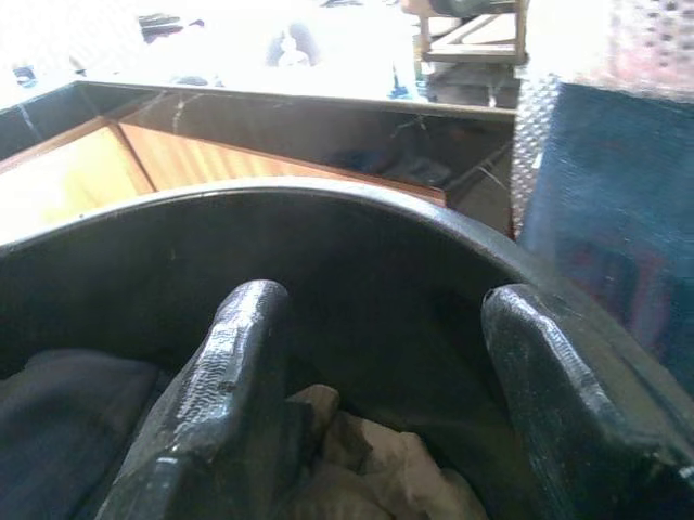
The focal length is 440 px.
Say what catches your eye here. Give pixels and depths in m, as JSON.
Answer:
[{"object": "pale cloth", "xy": [369, 455], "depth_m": 0.229}]

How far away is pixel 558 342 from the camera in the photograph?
70 mm

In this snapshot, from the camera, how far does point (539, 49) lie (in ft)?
0.859

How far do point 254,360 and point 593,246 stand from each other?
25.3 cm

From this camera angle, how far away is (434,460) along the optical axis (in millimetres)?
214

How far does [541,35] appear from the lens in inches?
10.06

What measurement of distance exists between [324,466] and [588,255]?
0.197 m

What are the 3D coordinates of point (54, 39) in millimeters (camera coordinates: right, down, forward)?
(-721, -531, 1066)

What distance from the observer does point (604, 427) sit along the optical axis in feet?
0.190

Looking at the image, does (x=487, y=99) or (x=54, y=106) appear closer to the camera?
(x=487, y=99)

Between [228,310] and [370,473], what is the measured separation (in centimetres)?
17.6

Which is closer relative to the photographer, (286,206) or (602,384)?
(602,384)

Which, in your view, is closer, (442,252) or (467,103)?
(442,252)

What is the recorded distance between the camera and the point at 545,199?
0.303 meters

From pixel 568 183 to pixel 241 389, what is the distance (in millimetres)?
262

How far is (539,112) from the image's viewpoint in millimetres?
294

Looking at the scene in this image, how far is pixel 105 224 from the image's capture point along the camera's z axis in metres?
0.223

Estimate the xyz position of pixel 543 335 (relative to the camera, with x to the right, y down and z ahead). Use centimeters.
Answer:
(3.2, 1.3, 7.3)
